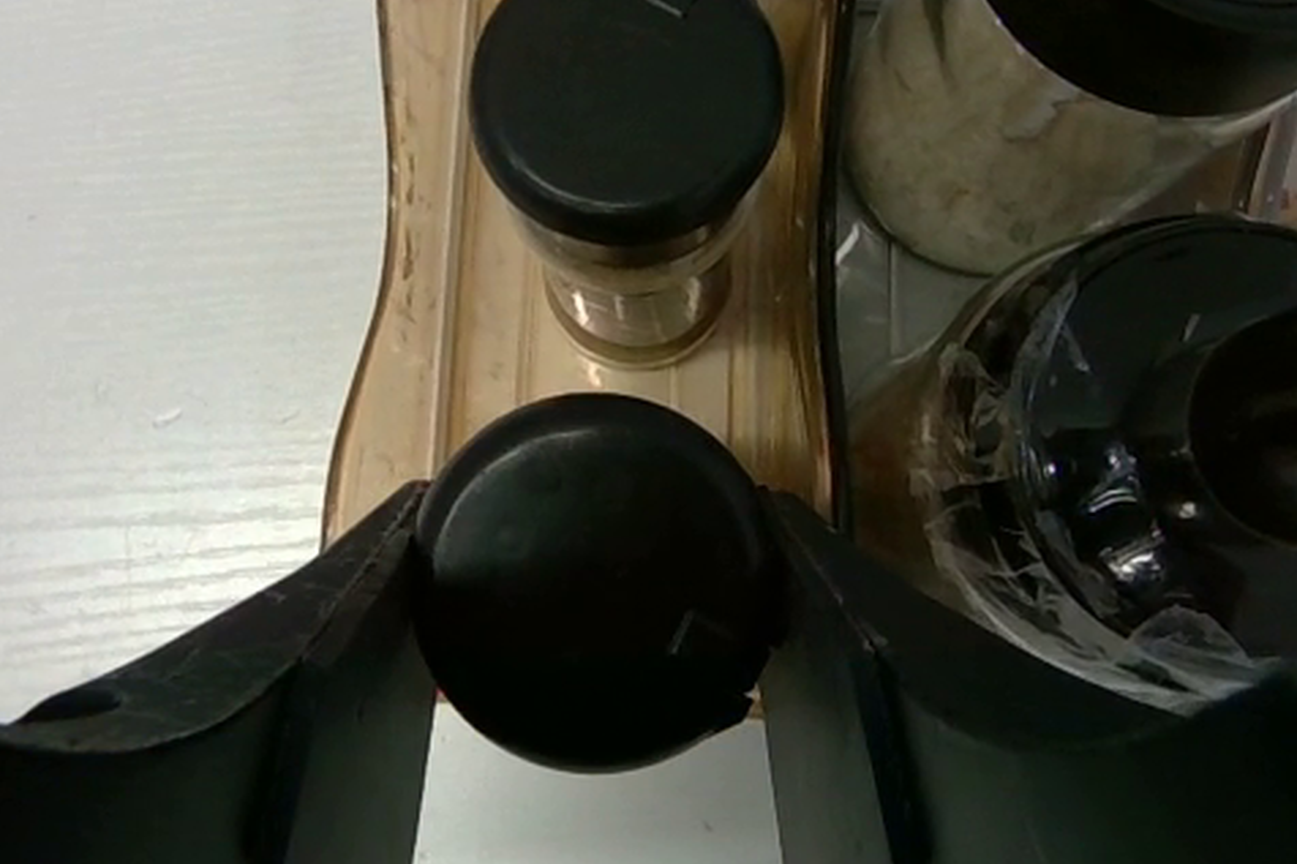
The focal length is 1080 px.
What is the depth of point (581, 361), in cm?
23.6
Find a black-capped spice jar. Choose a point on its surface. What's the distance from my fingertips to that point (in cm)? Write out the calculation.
Where the fingertips would meet: pixel (595, 509), depth ≈ 14.9 cm
Black-capped spice jar: pixel (589, 573), depth ≈ 11.9 cm
Ahead = object depth − fingertip depth = 11.9 − 14.9 = -3.0 cm
Right of the fingertips ≈ -0.1 cm
Down from the fingertips ≈ 0.3 cm
Total distance = √(ahead² + right² + down²) = √((-3.0)² + (-0.1)² + 0.3²) = 3.0 cm
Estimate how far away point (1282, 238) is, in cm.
12.5
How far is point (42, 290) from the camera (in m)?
0.243
